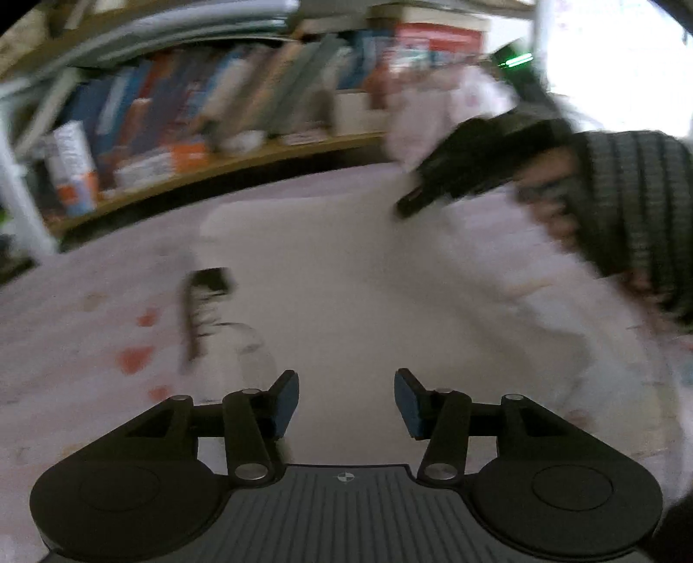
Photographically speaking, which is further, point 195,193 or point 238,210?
point 195,193

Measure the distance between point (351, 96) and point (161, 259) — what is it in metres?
0.36

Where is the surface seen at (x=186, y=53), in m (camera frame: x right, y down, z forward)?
(-0.239, -0.367, 0.333)

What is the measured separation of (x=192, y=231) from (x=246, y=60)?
0.29 meters

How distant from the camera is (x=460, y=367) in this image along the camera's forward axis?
0.22 metres

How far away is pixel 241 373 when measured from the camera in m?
0.22

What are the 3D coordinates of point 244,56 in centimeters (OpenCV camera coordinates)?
(-15.8, -37.7, 37.9)

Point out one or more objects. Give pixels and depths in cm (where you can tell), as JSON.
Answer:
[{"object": "striped sleeve", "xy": [628, 195]}, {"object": "white garment", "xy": [346, 268], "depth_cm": 28.6}, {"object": "pale pink patterned sheet", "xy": [86, 346], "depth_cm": 24.5}]

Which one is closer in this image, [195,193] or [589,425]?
[589,425]

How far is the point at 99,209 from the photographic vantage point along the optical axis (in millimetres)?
379

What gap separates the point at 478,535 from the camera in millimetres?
39

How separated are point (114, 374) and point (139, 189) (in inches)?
12.21

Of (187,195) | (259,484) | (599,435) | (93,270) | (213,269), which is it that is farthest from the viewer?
(187,195)

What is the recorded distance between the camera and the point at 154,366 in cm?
23.0

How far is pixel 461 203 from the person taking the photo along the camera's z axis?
14.89 inches

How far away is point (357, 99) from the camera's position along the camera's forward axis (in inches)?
17.15

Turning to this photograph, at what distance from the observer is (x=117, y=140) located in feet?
1.23

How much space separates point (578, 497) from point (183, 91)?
0.56 metres
